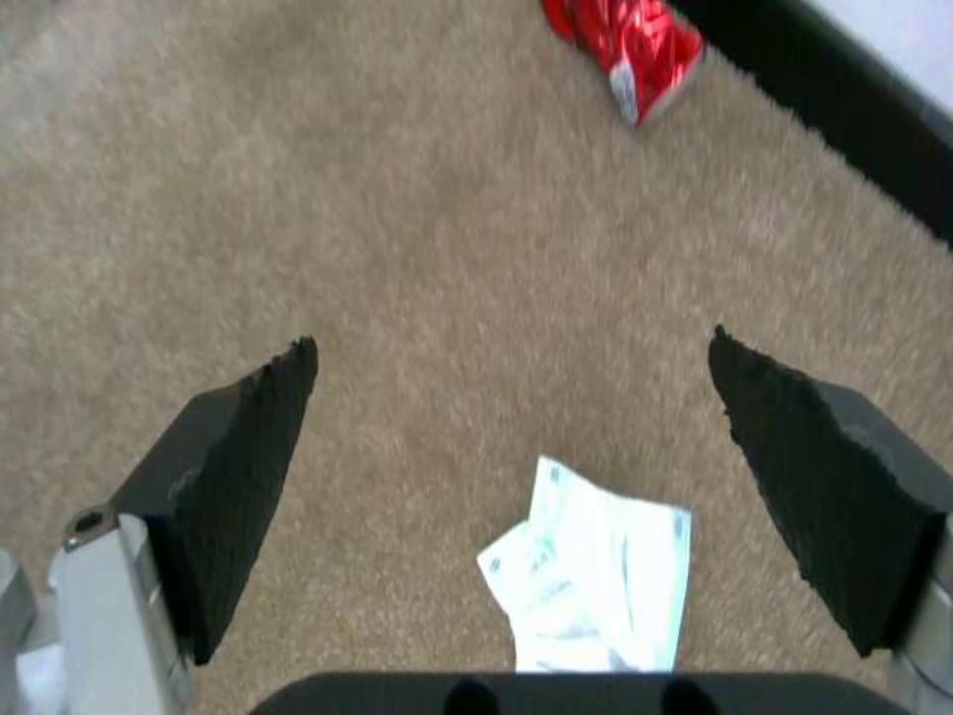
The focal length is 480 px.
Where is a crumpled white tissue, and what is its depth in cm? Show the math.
Position in the image: (592, 582)
Edge pixels: (478, 555), (686, 587)
Size in pixels = sqrt((686 - 478)**2 + (587 - 555)**2) = 210 px
Actual size ~ 11.0 cm
Distance from the camera = focal length * actual size / size in pixels = 480 * 11.0 / 210 = 25.1 cm
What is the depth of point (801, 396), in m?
0.092
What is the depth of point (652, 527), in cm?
25.3
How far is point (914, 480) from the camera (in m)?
0.075
